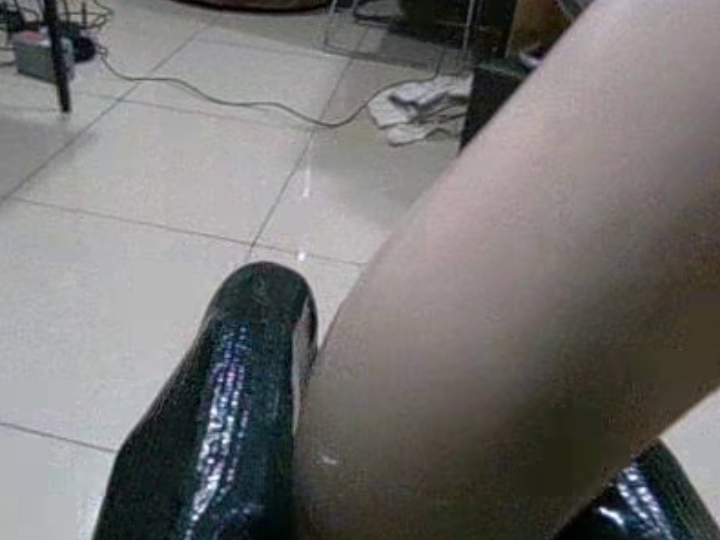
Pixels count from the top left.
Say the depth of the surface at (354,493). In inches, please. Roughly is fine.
2 inches
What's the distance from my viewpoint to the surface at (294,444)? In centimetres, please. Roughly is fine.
6 centimetres
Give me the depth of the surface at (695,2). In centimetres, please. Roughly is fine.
6 centimetres
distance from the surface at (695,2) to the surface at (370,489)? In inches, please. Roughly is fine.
2 inches
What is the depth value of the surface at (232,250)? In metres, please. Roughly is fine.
1.26 metres
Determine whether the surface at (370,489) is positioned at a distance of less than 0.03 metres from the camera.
Nope
